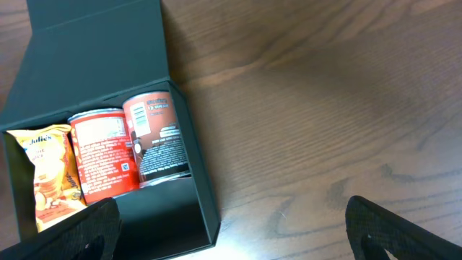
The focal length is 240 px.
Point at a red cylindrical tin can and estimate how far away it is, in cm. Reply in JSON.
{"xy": [106, 165], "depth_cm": 25.8}
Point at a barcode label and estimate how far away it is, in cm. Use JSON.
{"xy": [137, 108], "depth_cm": 26.3}
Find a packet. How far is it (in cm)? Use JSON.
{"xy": [60, 201], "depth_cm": 24.8}
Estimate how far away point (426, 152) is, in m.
0.314
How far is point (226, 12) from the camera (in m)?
0.348
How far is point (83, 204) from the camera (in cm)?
25.4
